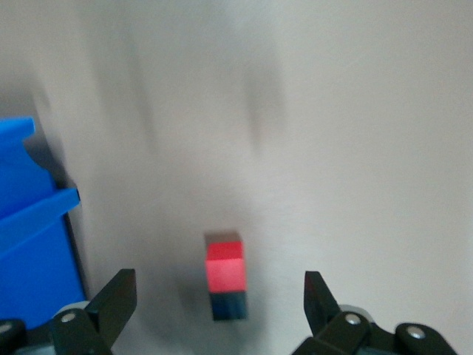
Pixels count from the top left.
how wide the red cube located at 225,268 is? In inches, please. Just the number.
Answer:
1.3
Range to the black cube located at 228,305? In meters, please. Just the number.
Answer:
0.262
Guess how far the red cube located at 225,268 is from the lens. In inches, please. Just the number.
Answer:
9.9
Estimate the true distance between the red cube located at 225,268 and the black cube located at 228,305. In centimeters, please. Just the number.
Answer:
4.0
